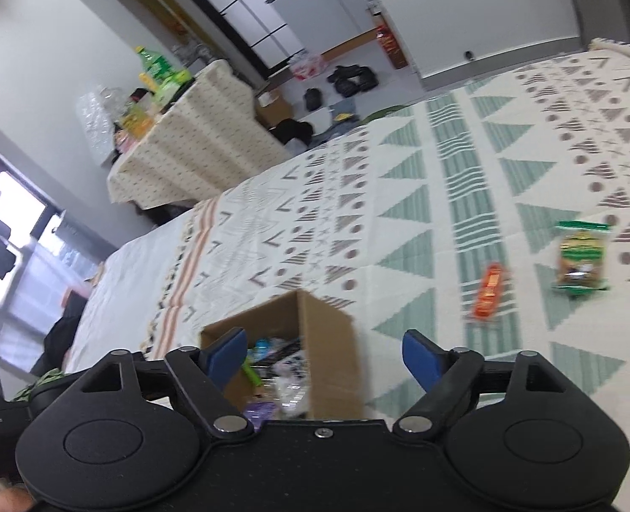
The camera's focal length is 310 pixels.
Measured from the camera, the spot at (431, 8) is 1.004 meters away.
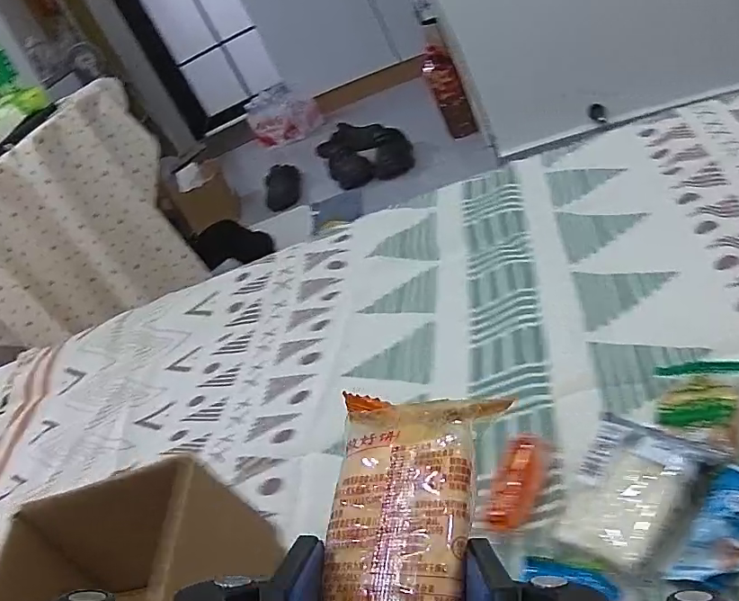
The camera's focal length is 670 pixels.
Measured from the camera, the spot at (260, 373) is 0.562 meters away.
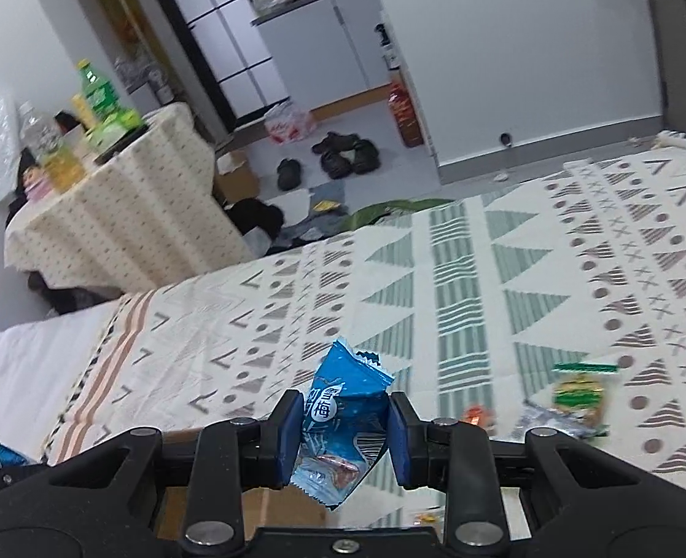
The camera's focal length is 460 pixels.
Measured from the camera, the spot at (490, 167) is 1.571 meters away.
